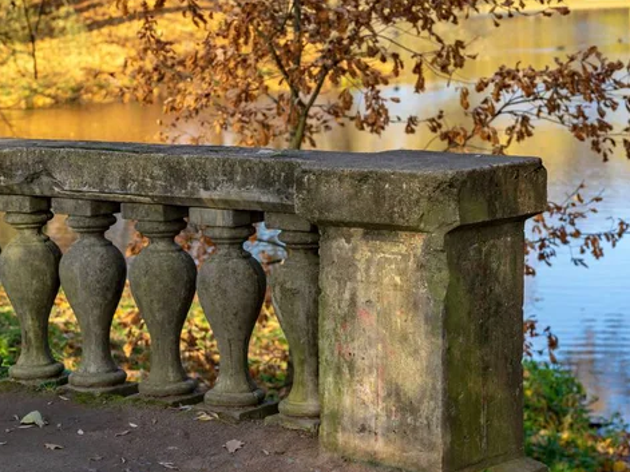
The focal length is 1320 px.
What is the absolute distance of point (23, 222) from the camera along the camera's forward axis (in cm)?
505

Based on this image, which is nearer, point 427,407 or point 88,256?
point 427,407

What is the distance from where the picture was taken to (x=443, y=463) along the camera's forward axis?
3864 mm

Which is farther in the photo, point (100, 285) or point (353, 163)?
point (100, 285)

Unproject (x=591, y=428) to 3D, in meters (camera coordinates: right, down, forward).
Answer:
(2.23, 1.55, 10.62)

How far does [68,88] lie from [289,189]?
2880 centimetres

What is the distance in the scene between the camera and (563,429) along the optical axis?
10448mm

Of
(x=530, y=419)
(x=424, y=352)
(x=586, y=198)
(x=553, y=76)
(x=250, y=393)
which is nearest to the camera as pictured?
(x=424, y=352)

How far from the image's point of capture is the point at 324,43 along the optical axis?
8.11 metres

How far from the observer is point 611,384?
11.8 meters

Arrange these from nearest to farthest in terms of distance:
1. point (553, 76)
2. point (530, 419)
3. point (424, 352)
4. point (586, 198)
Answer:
point (424, 352) < point (553, 76) < point (530, 419) < point (586, 198)

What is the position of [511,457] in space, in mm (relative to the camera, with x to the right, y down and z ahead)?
(617, 697, 4141)

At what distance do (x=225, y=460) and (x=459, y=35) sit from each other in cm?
2545

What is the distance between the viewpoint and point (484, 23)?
130ft

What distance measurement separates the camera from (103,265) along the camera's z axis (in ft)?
16.1

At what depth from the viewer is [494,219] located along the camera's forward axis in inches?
152

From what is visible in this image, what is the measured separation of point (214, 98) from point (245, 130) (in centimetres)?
38

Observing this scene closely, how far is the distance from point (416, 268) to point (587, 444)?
6.64 meters

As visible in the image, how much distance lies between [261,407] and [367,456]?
0.75 meters

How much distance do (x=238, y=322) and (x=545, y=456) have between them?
18.1 feet

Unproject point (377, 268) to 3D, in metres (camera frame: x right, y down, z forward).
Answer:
(0.19, 0.10, 3.93)

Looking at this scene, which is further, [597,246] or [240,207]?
[597,246]

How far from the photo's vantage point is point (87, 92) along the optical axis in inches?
1289
